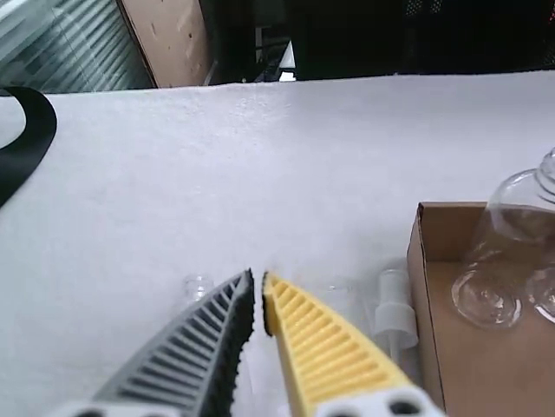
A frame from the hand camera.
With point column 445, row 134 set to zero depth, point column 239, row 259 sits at -3.4 inches.
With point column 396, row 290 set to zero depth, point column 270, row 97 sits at 7.0 inches.
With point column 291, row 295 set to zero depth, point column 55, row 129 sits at 11.5 inches.
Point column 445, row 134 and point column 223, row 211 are 8.7 inches apart.
